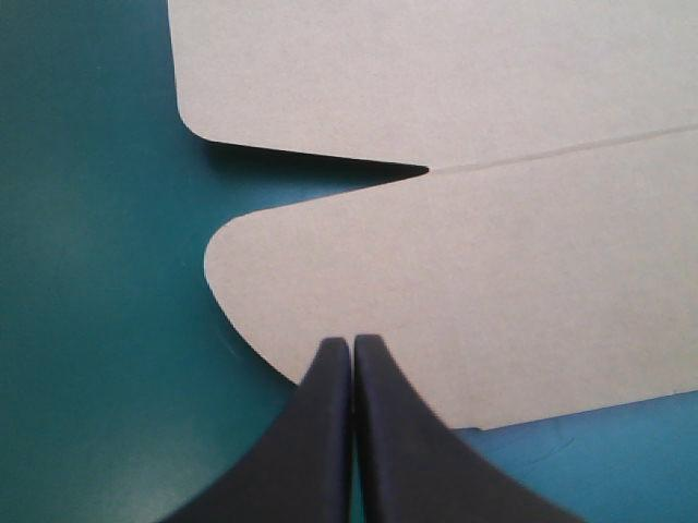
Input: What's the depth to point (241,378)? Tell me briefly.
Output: Point (241,378) has a depth from the camera of 8 inches.
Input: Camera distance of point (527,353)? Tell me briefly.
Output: Point (527,353) has a depth from the camera of 8 inches.
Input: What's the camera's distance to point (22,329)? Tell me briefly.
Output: The distance from the camera to point (22,329) is 9 inches.
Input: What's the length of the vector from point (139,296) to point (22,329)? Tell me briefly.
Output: The distance from point (139,296) to point (22,329) is 2 inches.
